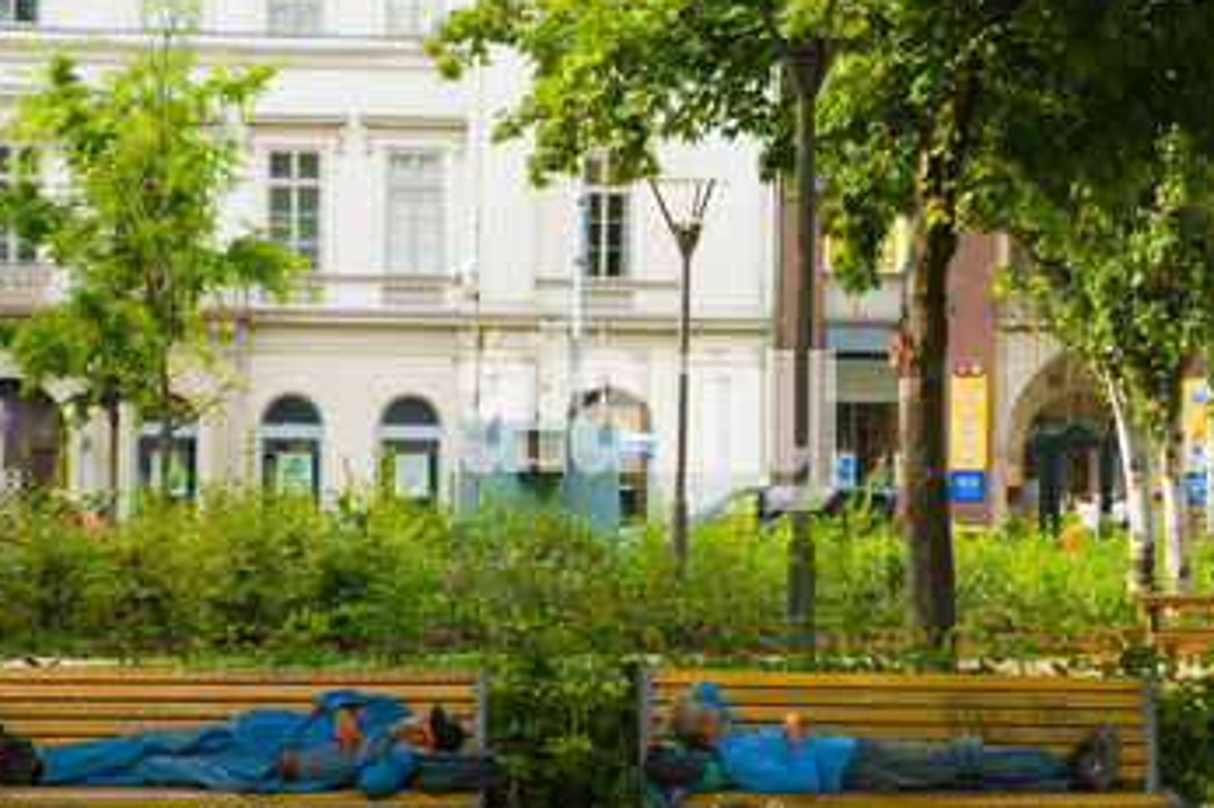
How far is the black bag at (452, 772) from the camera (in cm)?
739.5
